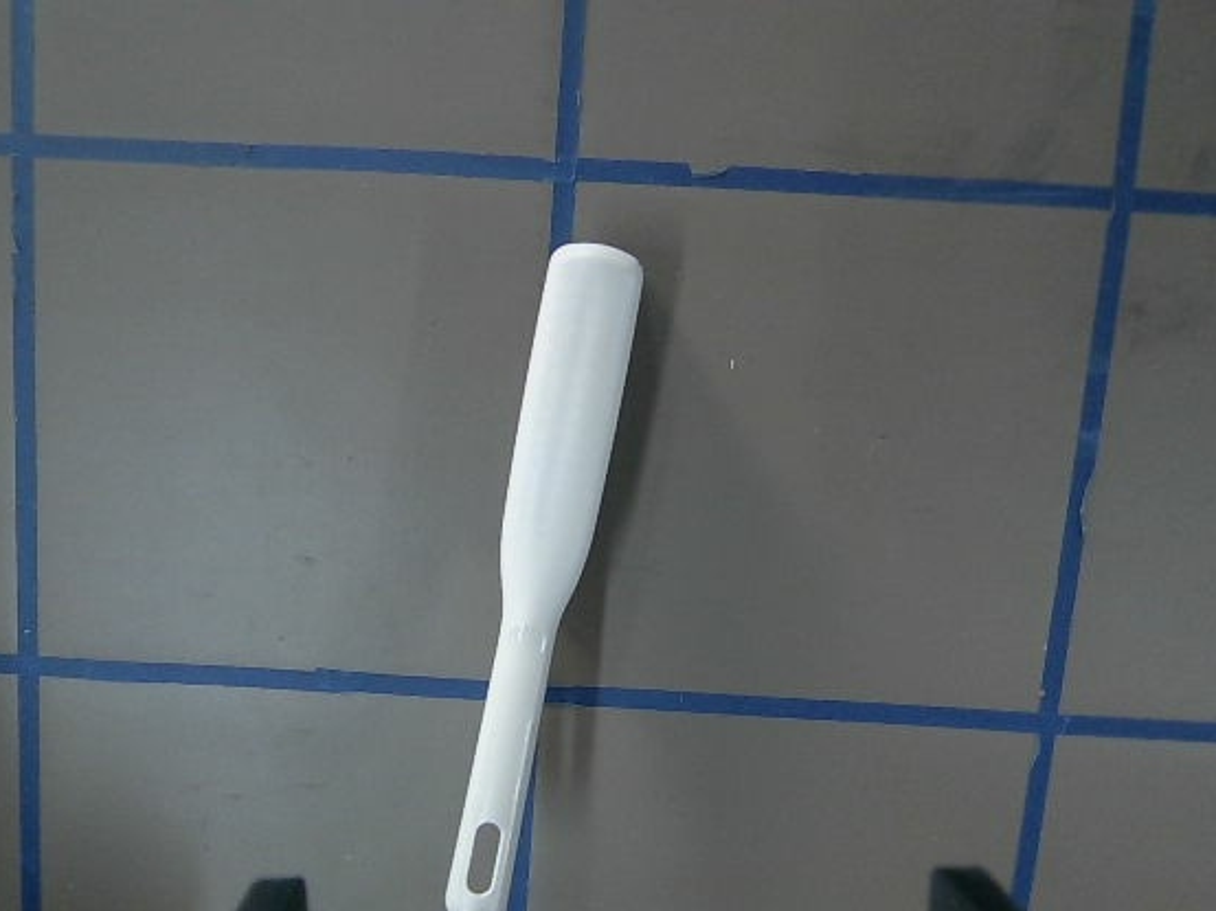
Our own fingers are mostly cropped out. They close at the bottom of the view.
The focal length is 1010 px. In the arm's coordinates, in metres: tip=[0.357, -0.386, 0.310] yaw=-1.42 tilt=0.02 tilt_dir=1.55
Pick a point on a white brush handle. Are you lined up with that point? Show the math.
White brush handle: at (584, 330)
Spot straight below the gripper: (582, 590)
Offset right in the picture ~ 0.001 m
Offset up in the picture ~ 0.114 m
Picture right, in the arm's axes = (cos(yaw), sin(yaw)) = (cos(-1.42), sin(-1.42)) = (0.150, -0.989)
Picture up, in the arm's axes = (-sin(yaw), cos(yaw)) = (0.989, 0.150)
Move = offset right * picture right + offset up * picture up = 0.001 * (0.150, -0.989) + 0.114 * (0.989, 0.150) = (0.113, 0.016) m
Goal = tip + move = (0.357, -0.386) + (0.113, 0.016) = (0.470, -0.370) m
Length of the move = sqrt(0.113**2 + 0.016**2) = 0.114 m
Lined up (within 0.02 m)? 0.114 >= 0.02, so no
